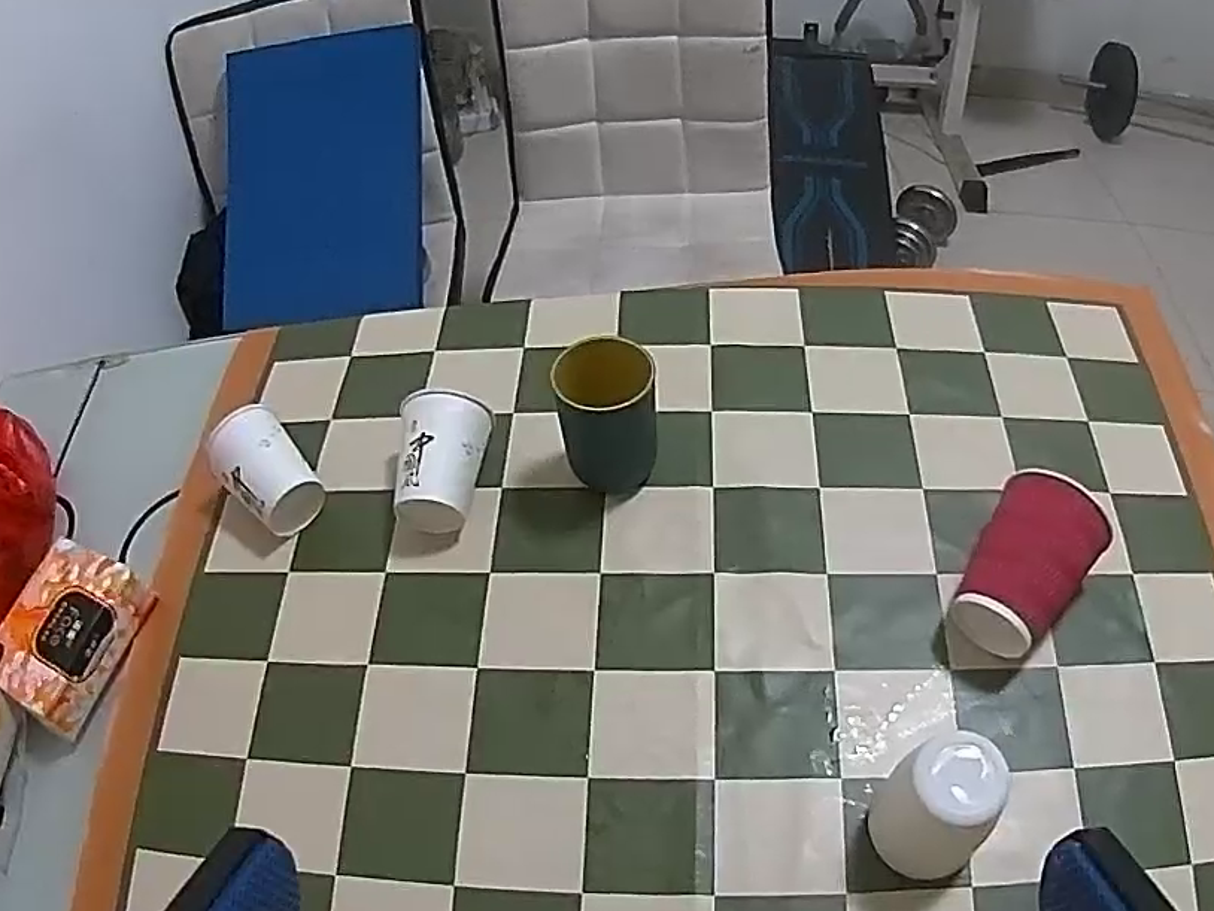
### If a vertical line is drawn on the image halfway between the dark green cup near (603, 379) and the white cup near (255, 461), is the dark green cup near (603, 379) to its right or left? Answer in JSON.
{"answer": "right"}

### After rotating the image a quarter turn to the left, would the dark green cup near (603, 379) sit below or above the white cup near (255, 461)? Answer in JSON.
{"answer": "above"}

